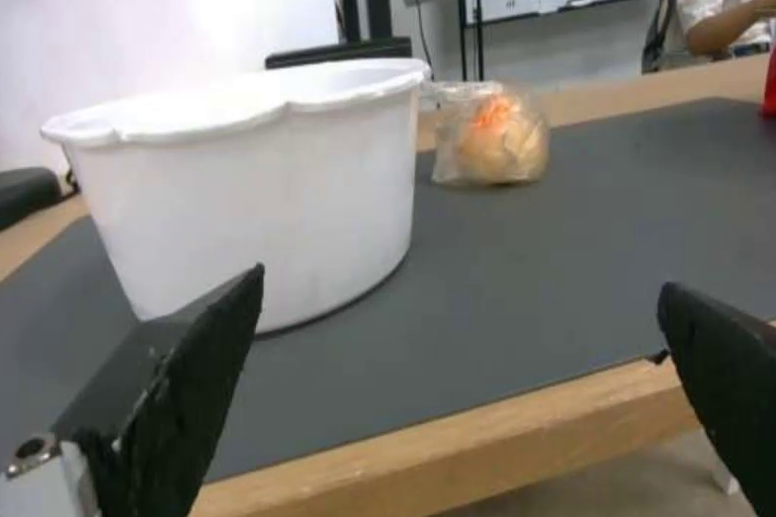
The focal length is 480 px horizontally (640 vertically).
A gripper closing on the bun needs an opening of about 4.1 inches.
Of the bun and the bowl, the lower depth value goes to the bowl.
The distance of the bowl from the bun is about 9.7 inches.
